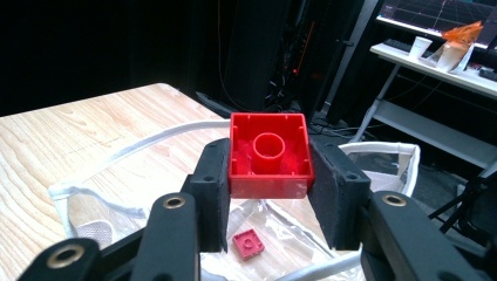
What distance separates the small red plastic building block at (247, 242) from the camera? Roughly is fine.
13 in

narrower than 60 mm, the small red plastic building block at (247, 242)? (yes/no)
yes

